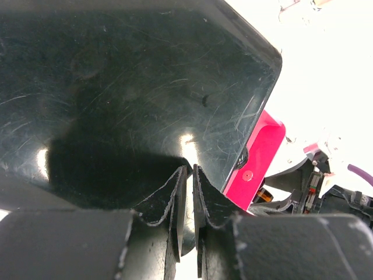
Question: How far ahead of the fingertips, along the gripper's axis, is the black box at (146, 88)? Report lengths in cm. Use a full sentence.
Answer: Counting only the direction the gripper points, the black box at (146, 88) is ahead of the jaw tips by 3.8 cm.

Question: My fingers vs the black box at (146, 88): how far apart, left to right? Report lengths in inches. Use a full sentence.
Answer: I need to move sideways to line up with the black box at (146, 88), and the move is 1.0 in to the left.

